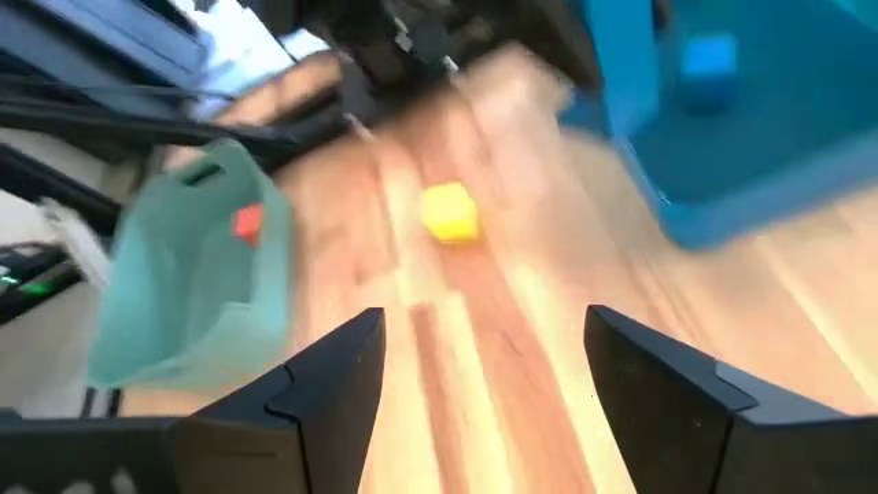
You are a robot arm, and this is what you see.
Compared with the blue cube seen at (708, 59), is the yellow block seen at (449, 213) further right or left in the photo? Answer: left
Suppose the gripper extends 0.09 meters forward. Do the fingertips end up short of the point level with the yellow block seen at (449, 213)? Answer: yep
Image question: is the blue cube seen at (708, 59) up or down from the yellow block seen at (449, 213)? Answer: up
